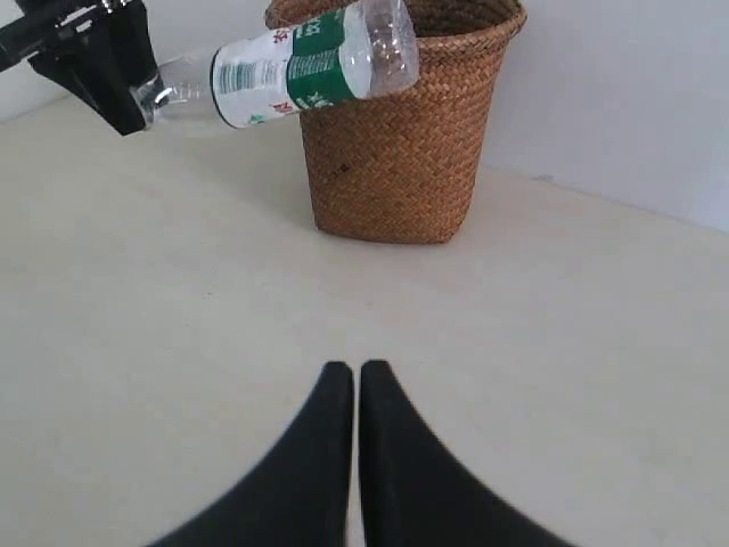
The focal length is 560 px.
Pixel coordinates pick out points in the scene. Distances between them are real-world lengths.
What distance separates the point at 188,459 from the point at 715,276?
53.2 centimetres

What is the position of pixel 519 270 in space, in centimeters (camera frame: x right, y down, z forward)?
(16.7, 2.2, 59.8)

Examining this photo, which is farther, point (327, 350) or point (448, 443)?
point (327, 350)

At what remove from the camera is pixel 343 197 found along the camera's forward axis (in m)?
0.614

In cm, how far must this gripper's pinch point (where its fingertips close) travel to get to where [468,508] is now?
5.5

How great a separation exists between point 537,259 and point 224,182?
0.422m

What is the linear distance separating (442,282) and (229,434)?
10.25 inches

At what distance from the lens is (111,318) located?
0.563 meters

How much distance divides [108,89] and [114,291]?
275 mm

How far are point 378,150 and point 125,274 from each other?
0.308 metres

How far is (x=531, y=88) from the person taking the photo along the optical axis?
68.1 cm

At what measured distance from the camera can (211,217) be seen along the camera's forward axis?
2.307 ft

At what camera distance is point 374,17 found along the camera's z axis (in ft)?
1.112

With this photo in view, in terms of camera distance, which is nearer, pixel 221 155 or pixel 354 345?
pixel 354 345

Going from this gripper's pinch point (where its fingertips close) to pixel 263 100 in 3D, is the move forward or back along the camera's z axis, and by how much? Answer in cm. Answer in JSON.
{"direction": "forward", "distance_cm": 25.4}

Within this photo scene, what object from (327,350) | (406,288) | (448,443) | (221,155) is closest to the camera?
(448,443)

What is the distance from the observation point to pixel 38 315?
569 mm

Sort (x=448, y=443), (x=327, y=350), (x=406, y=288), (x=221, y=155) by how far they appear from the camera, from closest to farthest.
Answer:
(x=448, y=443)
(x=327, y=350)
(x=406, y=288)
(x=221, y=155)

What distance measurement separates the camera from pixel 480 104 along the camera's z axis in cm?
55.8

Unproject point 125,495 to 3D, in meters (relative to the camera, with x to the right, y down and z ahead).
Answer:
(-0.172, 0.179, 0.412)

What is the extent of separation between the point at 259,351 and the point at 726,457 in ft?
1.256

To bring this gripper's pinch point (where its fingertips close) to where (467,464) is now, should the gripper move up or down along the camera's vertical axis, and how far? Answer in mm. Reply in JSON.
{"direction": "down", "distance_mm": 128}

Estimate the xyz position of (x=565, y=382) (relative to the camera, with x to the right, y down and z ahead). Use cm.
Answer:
(17.2, 11.2, 47.8)

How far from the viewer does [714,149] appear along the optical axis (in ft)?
1.956

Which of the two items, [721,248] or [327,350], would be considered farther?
[721,248]

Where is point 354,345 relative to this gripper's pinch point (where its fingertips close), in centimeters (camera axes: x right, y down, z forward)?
(-0.6, 5.7, 40.1)

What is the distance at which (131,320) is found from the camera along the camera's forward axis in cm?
55.8
